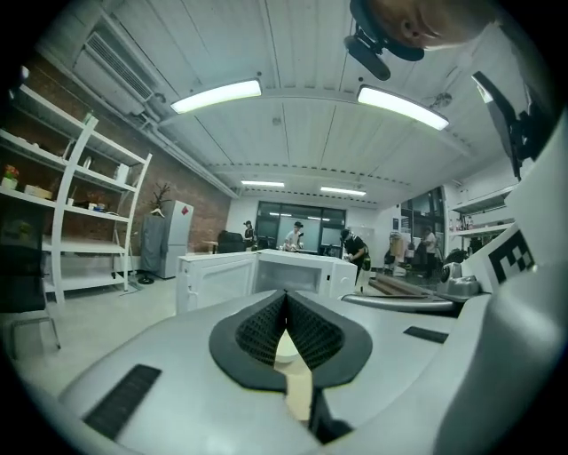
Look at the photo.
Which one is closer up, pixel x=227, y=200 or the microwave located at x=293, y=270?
the microwave located at x=293, y=270
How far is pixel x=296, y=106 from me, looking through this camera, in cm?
About 151.2 centimetres.
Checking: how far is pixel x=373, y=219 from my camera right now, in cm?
The camera is 446.7 centimetres from pixel x=373, y=219.
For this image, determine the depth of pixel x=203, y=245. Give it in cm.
About 384.9 centimetres.
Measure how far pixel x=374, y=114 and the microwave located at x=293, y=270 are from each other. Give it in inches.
I'd say 88.4 inches.
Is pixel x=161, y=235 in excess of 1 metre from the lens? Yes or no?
Yes.
